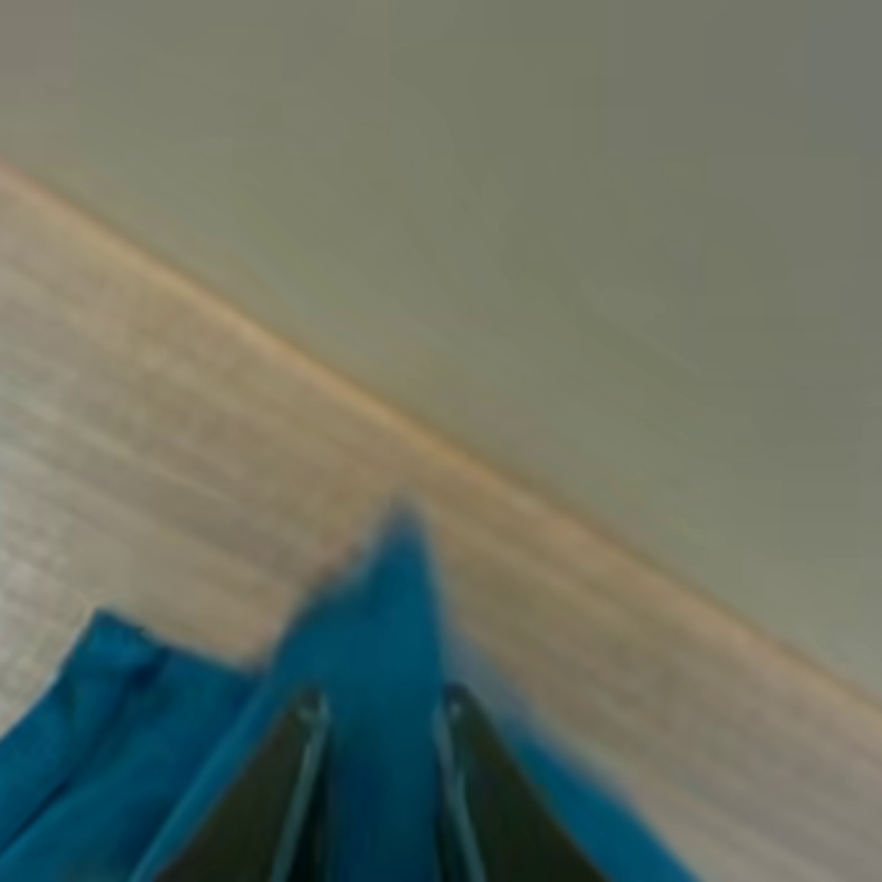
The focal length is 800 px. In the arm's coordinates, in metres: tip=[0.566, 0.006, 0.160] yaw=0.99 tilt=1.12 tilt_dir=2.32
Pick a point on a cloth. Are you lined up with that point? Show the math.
Cloth: at (86, 795)
Going straight down, the gripper lands at: (117, 874)
Gap right in the picture ~ -0.013 m
Gap up in the picture ~ 0.019 m
Picture right, in the arm's axes = (cos(yaw), sin(yaw)) = (cos(0.99), sin(0.99)) = (0.549, 0.836)
Picture up, in the arm's axes = (-sin(yaw), cos(yaw)) = (-0.836, 0.549)
Move = gap right * picture right + gap up * picture up = -0.013 * (0.549, 0.836) + 0.019 * (-0.836, 0.549) = (-0.023, 0.000) m
Goal = tip + move = (0.566, 0.006) + (-0.023, 0.000) = (0.543, 0.006) m
Distance to move = sqrt((-0.023)**2 + 0.000**2) = 0.023 m
Lined up (within 0.02 m)? 0.023 >= 0.02, so no
